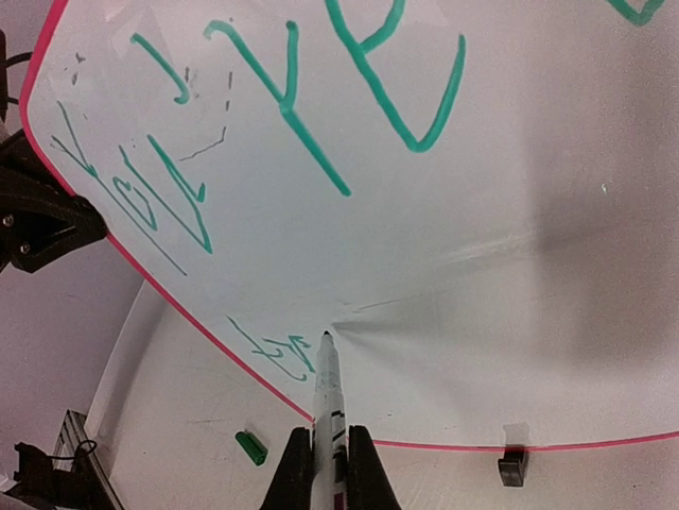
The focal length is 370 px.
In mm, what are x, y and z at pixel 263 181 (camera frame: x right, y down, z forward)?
(-19, -21, 100)

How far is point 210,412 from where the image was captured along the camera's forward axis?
1.217 ft

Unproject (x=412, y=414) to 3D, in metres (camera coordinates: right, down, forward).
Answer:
(0.045, 0.089, 0.189)

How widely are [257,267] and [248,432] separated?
26.7 cm

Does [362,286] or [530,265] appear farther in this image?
[362,286]

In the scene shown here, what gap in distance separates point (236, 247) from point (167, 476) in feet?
1.31

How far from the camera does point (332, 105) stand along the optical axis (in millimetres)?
78

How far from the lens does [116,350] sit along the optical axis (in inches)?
22.95

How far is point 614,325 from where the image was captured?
0.323 feet

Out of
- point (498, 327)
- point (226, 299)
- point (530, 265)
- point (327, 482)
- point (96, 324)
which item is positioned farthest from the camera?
point (96, 324)

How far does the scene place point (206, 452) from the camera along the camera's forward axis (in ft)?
1.14

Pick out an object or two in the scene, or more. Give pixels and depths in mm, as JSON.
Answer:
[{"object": "marker", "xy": [328, 393], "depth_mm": 111}]

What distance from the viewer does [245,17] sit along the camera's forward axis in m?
0.07

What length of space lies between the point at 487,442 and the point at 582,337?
123 millimetres

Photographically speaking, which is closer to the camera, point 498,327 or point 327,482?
point 327,482

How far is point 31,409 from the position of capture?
489 millimetres

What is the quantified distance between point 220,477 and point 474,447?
26.0 cm

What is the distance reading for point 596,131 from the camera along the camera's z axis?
6.4 cm
